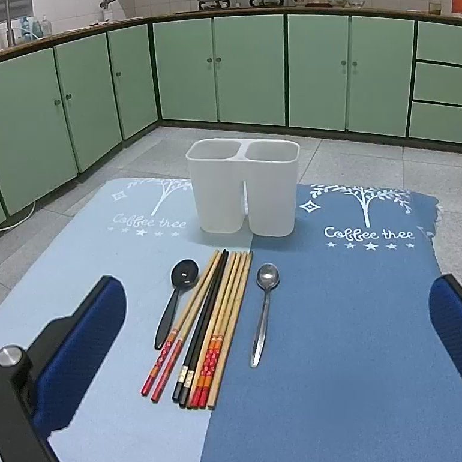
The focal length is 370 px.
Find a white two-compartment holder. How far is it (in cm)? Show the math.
Position in the image: (221, 162)
Edges: (192, 183), (295, 189)
Size in the image = sqrt((295 - 192)^2 + (189 - 183)^2) = 103 px
Real size: about 14.2 cm
Depth = focal length * real size / size in the image = 370 * 14.2 / 103 = 51.0 cm
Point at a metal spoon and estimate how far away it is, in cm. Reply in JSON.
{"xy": [268, 276], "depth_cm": 44.5}
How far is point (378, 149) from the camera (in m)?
2.08
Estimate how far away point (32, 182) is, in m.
1.48
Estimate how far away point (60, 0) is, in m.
1.96
